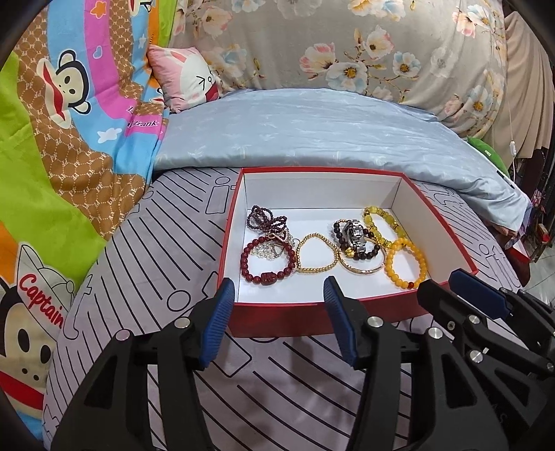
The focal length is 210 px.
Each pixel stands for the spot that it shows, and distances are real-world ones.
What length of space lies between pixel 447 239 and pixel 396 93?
3.659 ft

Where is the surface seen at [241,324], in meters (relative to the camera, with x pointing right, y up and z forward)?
(-0.026, -0.073, 0.143)

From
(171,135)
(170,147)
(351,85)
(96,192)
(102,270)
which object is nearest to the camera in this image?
(102,270)

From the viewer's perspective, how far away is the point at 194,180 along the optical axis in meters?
0.364

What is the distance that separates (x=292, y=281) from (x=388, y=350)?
155 millimetres

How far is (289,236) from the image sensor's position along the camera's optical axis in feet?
0.810

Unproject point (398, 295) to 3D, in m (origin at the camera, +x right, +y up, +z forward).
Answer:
(0.083, -0.048, 0.124)

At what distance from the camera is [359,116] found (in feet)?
2.164

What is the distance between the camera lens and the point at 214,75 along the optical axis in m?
0.865

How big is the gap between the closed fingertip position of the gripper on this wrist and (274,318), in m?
0.028

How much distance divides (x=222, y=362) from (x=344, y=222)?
21.4 centimetres

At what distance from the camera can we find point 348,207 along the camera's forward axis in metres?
0.299

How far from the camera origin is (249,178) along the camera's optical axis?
0.265 meters

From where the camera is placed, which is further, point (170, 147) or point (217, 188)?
point (170, 147)

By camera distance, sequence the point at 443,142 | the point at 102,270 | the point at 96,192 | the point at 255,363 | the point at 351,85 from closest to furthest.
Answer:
the point at 255,363, the point at 102,270, the point at 96,192, the point at 443,142, the point at 351,85

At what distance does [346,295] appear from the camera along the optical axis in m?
0.197

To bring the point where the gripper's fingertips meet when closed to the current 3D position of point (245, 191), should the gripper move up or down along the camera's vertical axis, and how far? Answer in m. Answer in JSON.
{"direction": "up", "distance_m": 0.079}

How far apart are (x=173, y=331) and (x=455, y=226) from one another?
398 mm

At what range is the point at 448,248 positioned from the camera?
0.576 feet

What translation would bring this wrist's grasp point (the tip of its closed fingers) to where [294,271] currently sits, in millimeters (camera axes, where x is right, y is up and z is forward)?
(18, -14, 89)

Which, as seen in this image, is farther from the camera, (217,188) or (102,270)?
(217,188)

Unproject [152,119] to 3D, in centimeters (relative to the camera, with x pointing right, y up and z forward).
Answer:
(-34.4, 29.2, 46.0)

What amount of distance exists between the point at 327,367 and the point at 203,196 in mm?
290

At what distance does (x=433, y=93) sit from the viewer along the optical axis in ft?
2.482

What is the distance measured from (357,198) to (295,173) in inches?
3.89

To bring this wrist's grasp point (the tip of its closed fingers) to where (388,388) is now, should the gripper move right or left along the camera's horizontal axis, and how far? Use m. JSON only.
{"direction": "right", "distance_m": 0.033}

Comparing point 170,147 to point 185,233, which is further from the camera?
point 170,147
